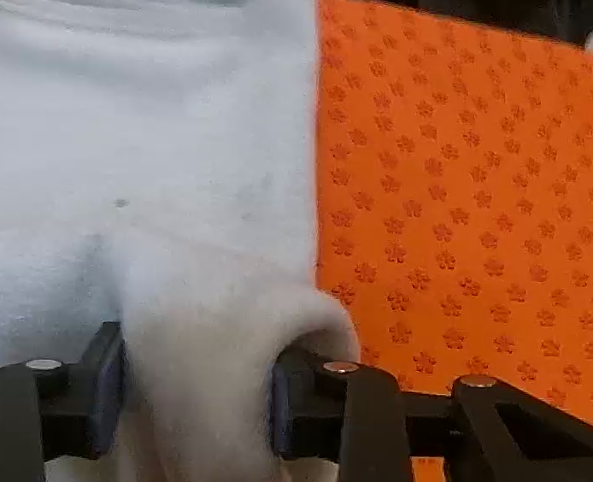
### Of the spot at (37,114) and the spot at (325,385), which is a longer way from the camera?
The spot at (37,114)

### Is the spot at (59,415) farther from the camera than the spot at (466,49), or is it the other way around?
The spot at (466,49)

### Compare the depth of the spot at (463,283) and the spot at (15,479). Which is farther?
The spot at (463,283)

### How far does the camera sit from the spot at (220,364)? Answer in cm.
11.7 centimetres

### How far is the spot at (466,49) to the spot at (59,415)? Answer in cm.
42.2 centimetres

